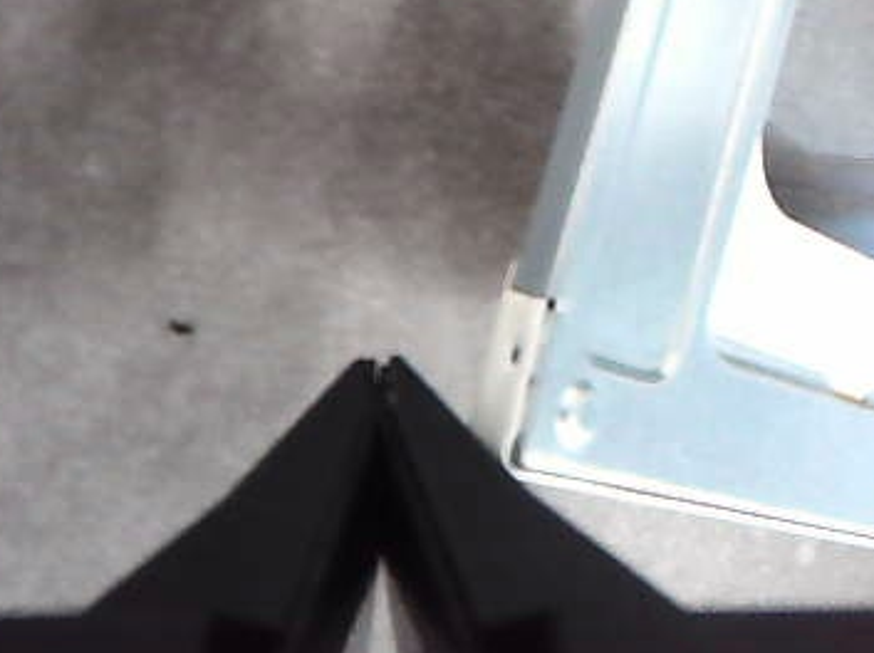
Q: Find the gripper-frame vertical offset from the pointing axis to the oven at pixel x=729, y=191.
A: up by 1.9 cm
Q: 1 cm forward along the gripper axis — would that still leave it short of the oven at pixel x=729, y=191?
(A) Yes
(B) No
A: A
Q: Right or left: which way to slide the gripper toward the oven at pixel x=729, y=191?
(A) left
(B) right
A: B
